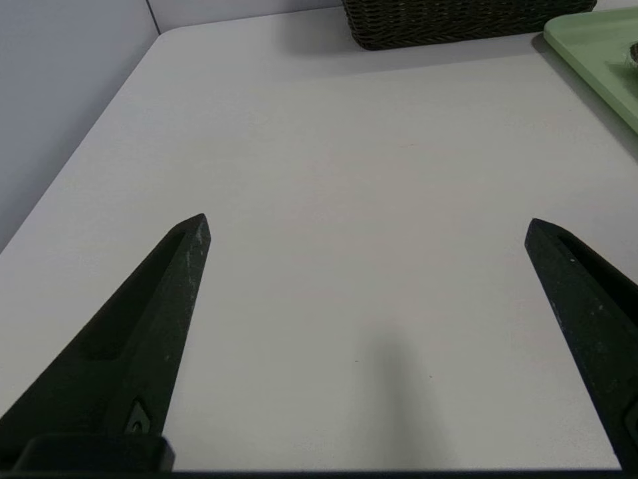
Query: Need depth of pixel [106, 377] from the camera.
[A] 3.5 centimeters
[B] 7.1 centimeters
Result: B
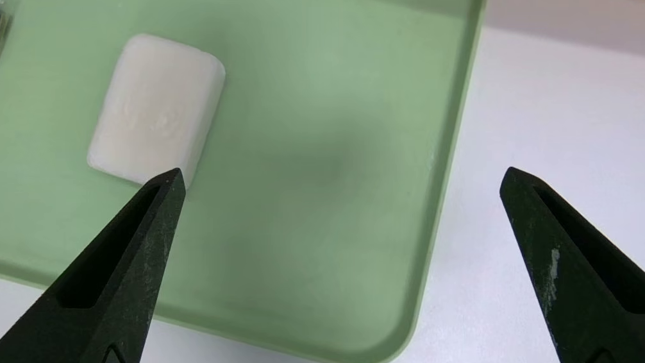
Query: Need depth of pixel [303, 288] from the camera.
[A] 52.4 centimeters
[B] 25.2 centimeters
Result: B
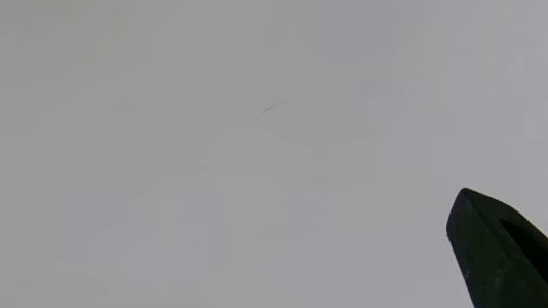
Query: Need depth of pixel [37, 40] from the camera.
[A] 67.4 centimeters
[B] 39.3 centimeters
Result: B
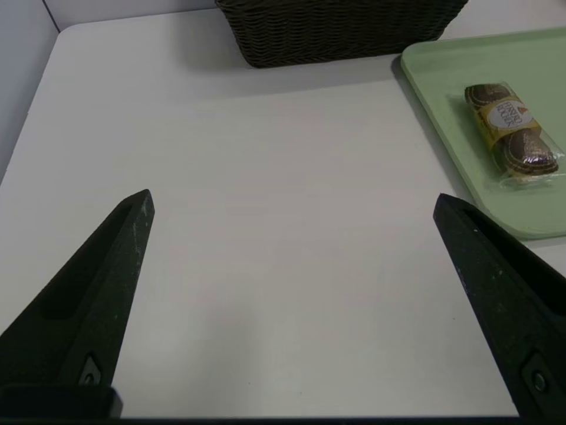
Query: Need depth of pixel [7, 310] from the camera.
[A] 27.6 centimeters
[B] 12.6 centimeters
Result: A
